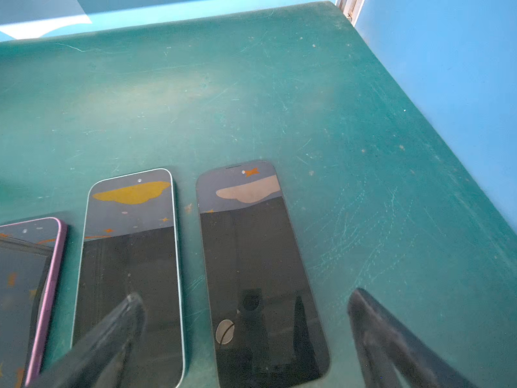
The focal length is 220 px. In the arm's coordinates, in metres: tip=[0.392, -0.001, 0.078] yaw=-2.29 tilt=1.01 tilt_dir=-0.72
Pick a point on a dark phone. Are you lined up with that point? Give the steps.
Dark phone: pixel (271, 350)
Spot straight below the gripper: (241, 308)
Offset right in the picture ≈ 0.019 m
Offset up in the picture ≈ -0.022 m
Picture right, in the arm's axes = (cos(yaw), sin(yaw)) = (cos(-2.29), sin(-2.29)) = (-0.659, -0.752)
Picture up, in the arm's axes = (-sin(yaw), cos(yaw)) = (0.752, -0.659)
Move = offset right × picture right + offset up × picture up = 0.019 × (-0.659, -0.752) + (-0.022) × (0.752, -0.659) = (-0.029, 0.000) m
Goal = tip + move = (0.392, -0.001) + (-0.029, 0.000) = (0.363, -0.001) m
Length of the move = √((-0.029)² + 0.000²) = 0.029 m
Lined up (within 0.02 m)? 0.029 ≥ 0.02, so no
